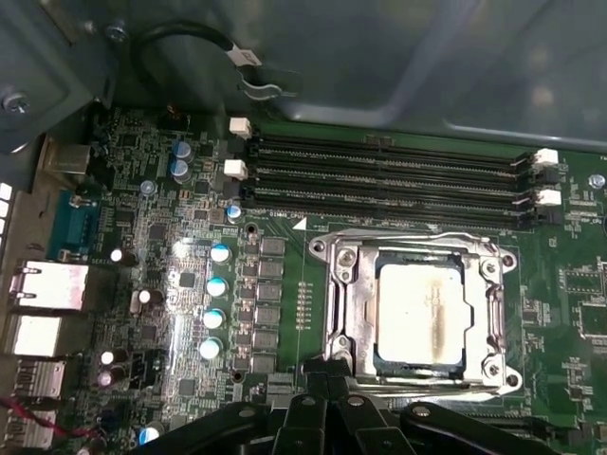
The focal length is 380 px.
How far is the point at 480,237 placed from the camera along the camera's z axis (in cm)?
18.6

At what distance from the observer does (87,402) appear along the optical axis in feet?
0.521

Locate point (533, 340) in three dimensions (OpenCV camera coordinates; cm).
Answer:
(11.2, 5.3, 18.1)

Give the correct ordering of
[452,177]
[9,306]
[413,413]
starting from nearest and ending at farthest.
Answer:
1. [413,413]
2. [9,306]
3. [452,177]

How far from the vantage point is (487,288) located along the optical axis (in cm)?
17.9

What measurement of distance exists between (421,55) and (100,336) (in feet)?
0.584

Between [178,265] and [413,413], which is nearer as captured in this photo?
[413,413]

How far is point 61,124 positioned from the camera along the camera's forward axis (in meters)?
0.159

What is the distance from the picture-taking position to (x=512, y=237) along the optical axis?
19.0 cm

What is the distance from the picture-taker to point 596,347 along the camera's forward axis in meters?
0.183

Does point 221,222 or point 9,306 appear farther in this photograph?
point 221,222

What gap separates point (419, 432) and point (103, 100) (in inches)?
6.21

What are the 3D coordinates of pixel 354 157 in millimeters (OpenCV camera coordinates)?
(26, -37, 189)

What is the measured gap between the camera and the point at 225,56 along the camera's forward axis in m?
0.148

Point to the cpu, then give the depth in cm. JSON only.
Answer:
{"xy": [422, 314], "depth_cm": 17.0}

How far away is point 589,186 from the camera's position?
199 millimetres

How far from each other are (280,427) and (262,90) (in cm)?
13.6

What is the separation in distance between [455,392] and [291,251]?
0.325 ft
